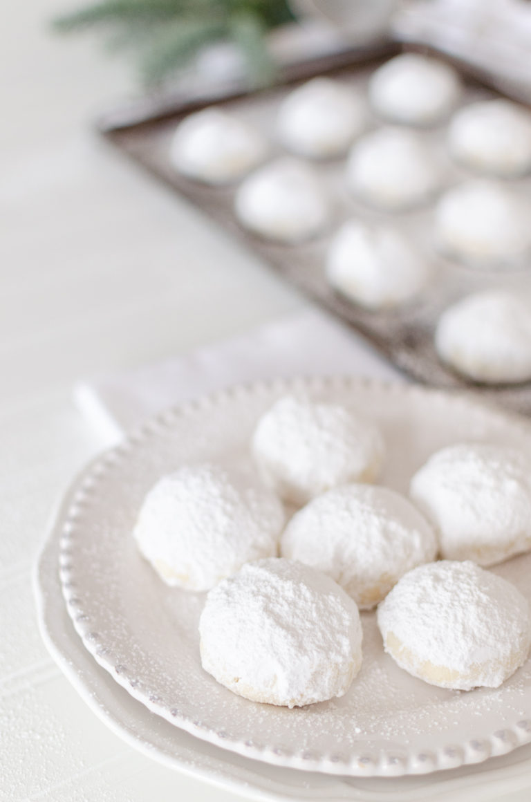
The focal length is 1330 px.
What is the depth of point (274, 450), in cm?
43.6
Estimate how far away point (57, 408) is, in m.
0.51
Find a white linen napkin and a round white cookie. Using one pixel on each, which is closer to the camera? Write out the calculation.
White linen napkin: pixel (229, 368), depth ≈ 52.0 cm
Round white cookie: pixel (281, 635), depth ≈ 37.1 cm
Depths: 37.1 < 52.0
Answer: round white cookie
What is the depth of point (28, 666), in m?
0.41
